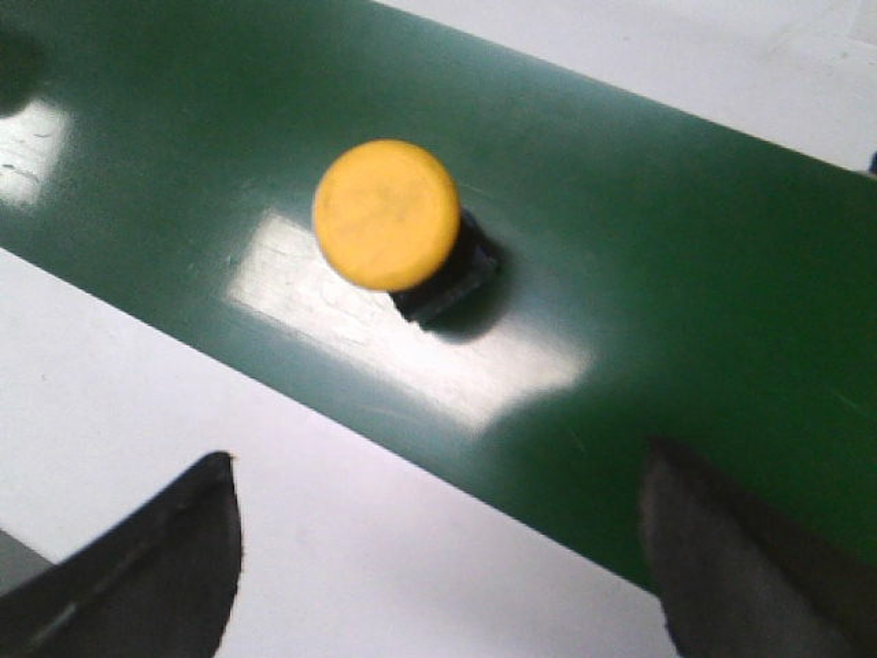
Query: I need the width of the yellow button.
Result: about 3.4 cm
